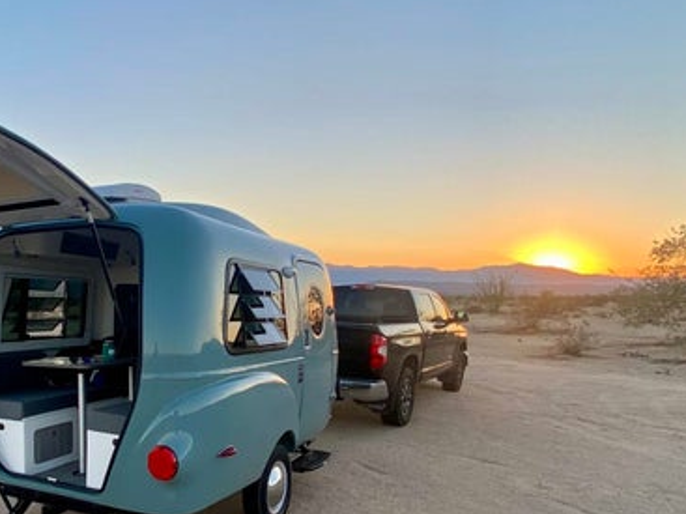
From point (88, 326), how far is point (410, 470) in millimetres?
3625

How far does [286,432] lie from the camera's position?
4917 mm

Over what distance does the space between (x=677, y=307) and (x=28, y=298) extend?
22330 millimetres

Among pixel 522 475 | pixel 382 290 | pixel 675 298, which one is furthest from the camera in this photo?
pixel 675 298

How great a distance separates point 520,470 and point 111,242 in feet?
15.8

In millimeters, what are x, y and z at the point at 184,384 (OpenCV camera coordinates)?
(-966, 771, 3659)

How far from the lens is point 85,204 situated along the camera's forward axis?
334 centimetres

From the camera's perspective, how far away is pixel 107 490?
3.48 meters

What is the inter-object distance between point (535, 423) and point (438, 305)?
2385 millimetres

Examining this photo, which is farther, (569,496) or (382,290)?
(382,290)

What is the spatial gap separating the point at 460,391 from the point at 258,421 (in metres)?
8.17

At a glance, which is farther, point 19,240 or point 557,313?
point 557,313

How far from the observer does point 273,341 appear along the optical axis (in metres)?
4.80

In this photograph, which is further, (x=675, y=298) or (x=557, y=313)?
(x=557, y=313)

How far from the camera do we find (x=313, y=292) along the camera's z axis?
5.95 metres

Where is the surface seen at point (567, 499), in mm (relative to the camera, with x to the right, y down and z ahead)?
(2001, 2240, 5960)

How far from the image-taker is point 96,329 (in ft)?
18.7

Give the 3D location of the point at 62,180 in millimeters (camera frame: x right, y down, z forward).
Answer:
(-1452, -399, 3134)

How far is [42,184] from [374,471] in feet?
15.2

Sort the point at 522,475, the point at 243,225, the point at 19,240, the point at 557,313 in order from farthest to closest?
1. the point at 557,313
2. the point at 522,475
3. the point at 243,225
4. the point at 19,240

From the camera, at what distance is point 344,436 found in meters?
7.96

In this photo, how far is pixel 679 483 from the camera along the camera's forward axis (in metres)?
6.69

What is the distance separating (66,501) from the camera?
3691mm
